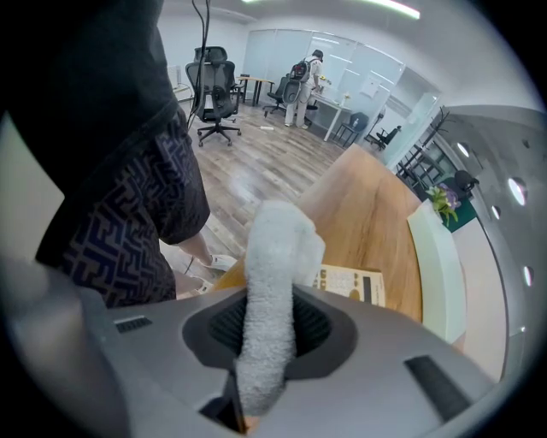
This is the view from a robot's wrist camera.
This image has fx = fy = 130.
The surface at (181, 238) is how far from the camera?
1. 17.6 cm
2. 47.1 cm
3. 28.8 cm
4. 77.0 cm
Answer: 3
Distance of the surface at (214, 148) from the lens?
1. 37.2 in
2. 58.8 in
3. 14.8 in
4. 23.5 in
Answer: 2
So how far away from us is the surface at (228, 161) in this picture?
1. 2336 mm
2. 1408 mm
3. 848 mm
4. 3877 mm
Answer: 2
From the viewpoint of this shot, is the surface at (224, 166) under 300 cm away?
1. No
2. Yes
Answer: 2
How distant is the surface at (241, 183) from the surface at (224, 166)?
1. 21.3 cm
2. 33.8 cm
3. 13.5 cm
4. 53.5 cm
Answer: 2
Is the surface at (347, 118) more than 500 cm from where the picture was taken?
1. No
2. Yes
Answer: 1
